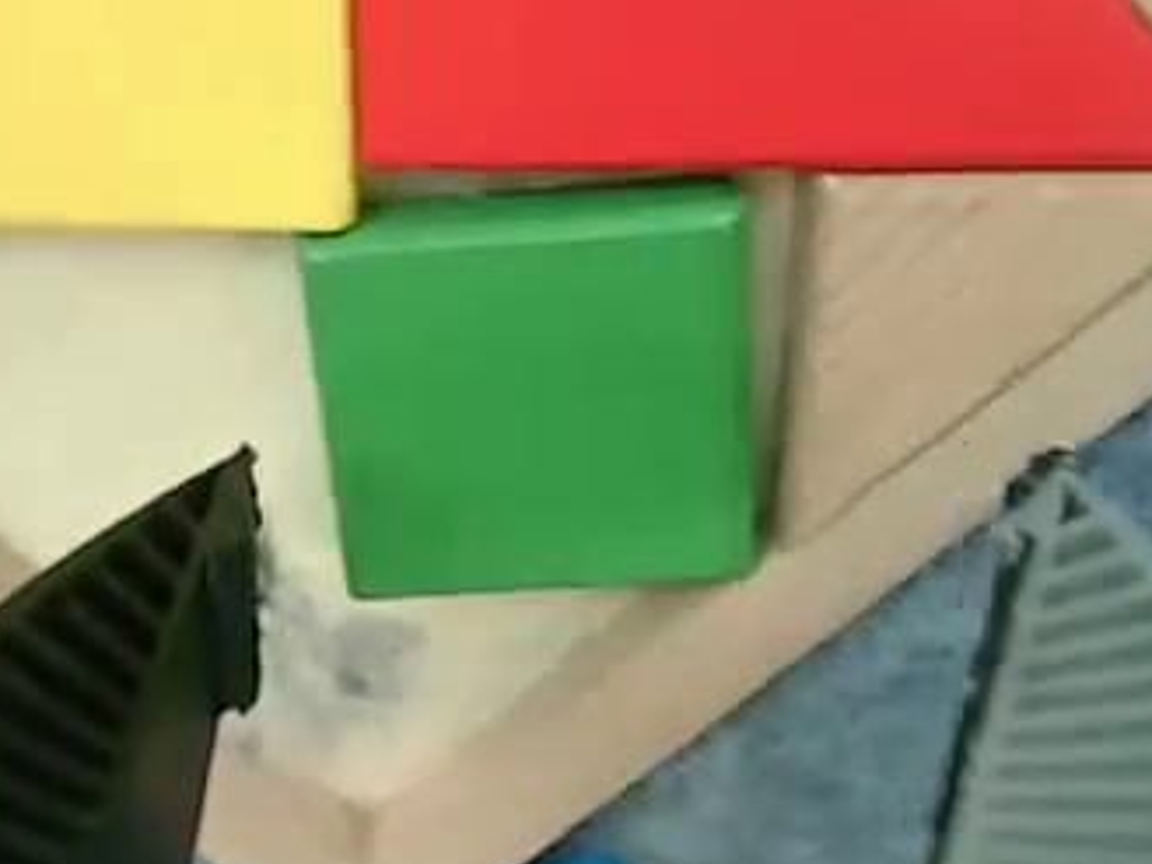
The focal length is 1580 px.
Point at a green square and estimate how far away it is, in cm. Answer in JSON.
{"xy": [530, 351], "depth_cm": 12.4}
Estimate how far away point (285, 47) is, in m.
0.114
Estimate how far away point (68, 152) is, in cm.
11.9
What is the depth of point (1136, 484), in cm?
13.6
